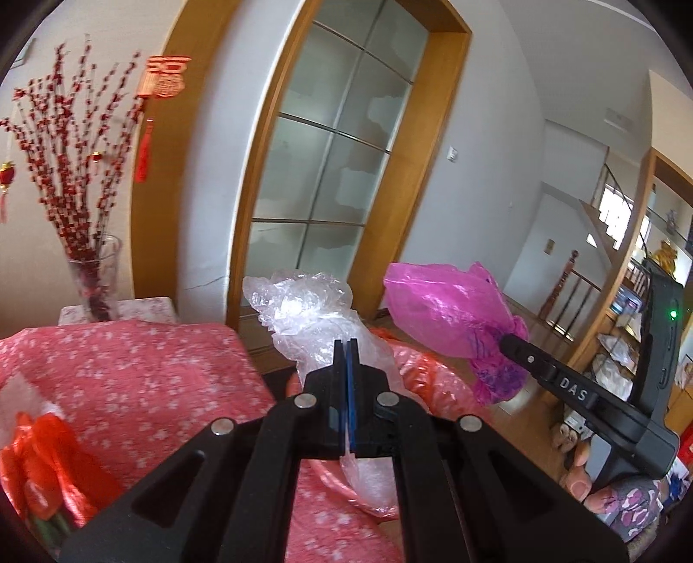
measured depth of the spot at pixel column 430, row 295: 20.9 centimeters
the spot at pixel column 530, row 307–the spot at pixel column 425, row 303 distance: 461.6 centimeters
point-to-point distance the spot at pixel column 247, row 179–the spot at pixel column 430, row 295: 74.1 centimeters
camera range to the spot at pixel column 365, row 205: 161.3 centimeters
